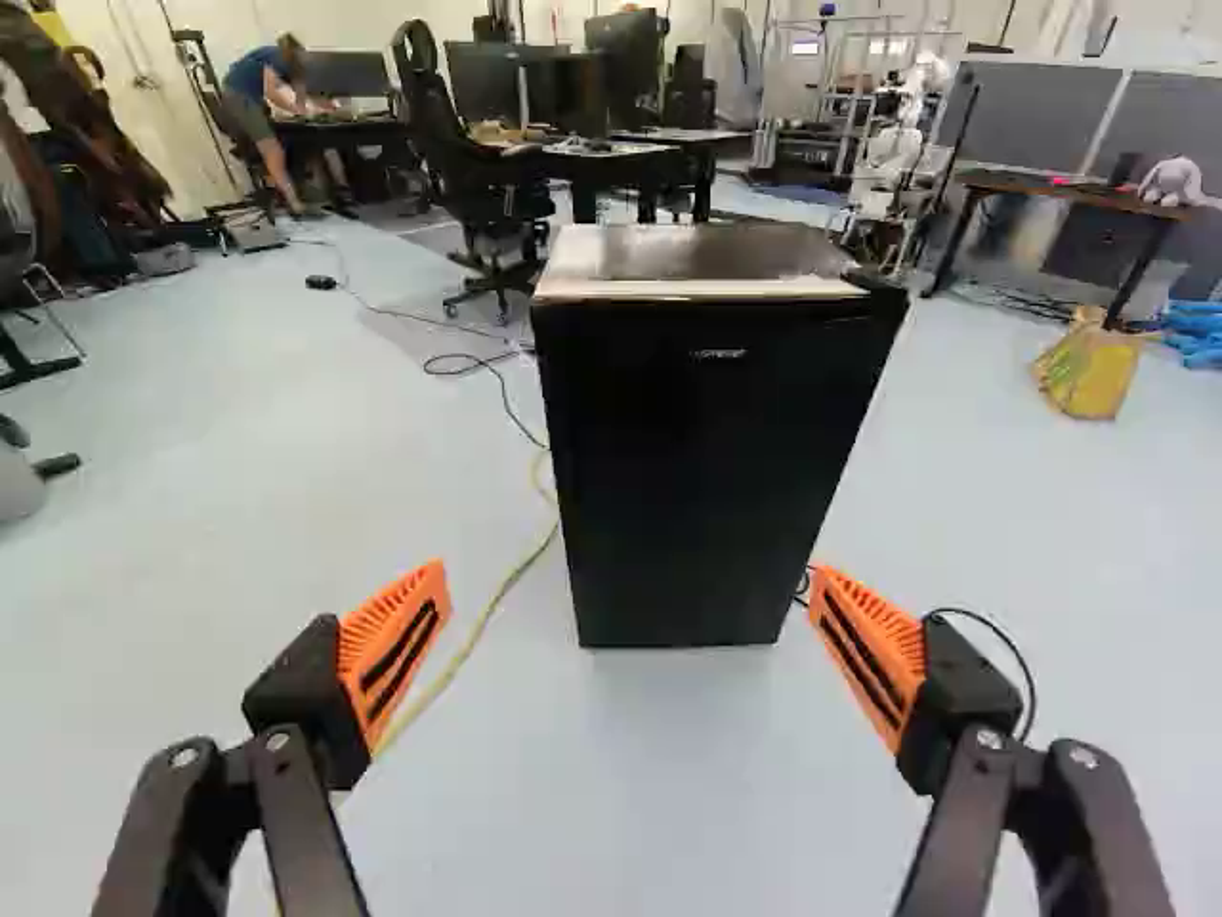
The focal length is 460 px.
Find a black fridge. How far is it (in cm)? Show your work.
Pixel: (688, 478)
Endpoints: (548, 437), (857, 433)
Apparent size = √((857 − 548)² + (437 − 433)²) = 309 px
Real size ≈ 45.4 cm
Distance from the camera = focal length × real size ÷ apparent size = 460 × 45.4 ÷ 309 = 67.6 cm
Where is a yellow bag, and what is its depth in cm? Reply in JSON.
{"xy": [1089, 367], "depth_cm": 171.9}
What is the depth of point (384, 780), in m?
0.84
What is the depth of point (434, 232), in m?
4.24
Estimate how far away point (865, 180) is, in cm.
264.6
